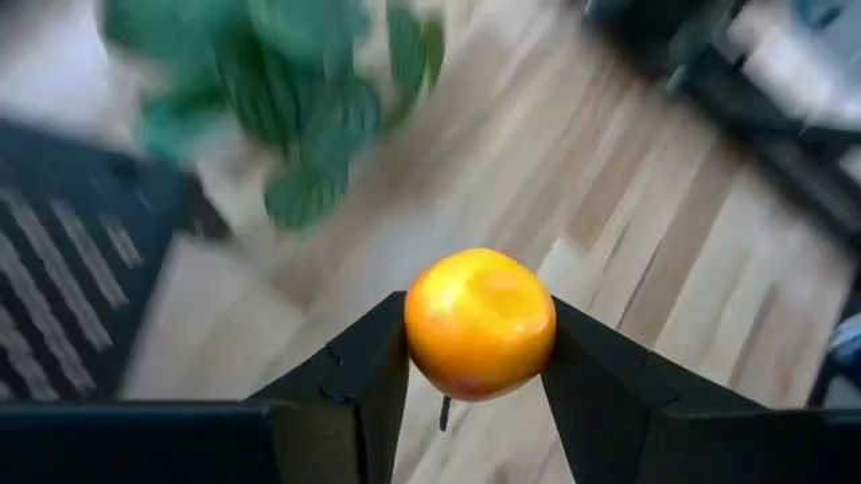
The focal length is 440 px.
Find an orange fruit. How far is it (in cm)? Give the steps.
Pixel: (479, 323)
Opposite edges: (437, 263), (521, 384)
Size in pixels = √((521 − 437)² + (384 − 263)²) = 147 px
True size ≈ 3.1 cm
Depth = focal length × true size ÷ size in pixels = 440 × 3.1 ÷ 147 = 9.3 cm
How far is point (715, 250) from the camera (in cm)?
42.7
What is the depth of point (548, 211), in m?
0.378
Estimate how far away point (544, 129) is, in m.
0.387
